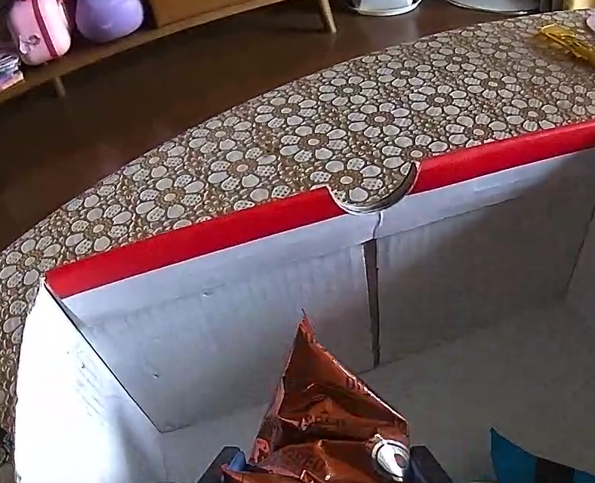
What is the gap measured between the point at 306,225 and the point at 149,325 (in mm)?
60

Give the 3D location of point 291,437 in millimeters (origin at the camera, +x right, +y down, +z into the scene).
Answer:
(-2, 47, 131)

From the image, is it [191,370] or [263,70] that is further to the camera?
[263,70]

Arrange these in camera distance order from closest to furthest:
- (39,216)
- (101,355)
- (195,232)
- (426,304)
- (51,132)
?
(195,232) < (101,355) < (426,304) < (39,216) < (51,132)

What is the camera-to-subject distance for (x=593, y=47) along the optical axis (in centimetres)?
41.1

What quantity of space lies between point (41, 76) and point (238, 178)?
3.836ft

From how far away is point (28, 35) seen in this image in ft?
3.898

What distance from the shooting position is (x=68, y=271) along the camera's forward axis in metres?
0.151

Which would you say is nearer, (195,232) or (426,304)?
(195,232)

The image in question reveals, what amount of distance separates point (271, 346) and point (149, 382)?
46 mm

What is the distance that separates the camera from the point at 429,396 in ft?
0.716

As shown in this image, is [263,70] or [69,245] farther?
[263,70]

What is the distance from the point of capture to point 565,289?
0.767 feet

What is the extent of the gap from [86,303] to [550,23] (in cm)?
45.6

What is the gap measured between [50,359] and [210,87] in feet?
4.120

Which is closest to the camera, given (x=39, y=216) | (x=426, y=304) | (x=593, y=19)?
(x=426, y=304)

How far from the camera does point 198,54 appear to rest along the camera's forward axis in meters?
1.443

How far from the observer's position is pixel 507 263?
205 millimetres

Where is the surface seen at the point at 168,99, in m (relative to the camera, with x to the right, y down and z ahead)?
(-0.309, -0.349, 1.319)

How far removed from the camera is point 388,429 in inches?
5.07

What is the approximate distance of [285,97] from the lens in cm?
39.4

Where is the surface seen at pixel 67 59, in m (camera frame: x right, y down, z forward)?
(-0.565, -0.464, 1.275)

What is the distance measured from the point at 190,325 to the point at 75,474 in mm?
63
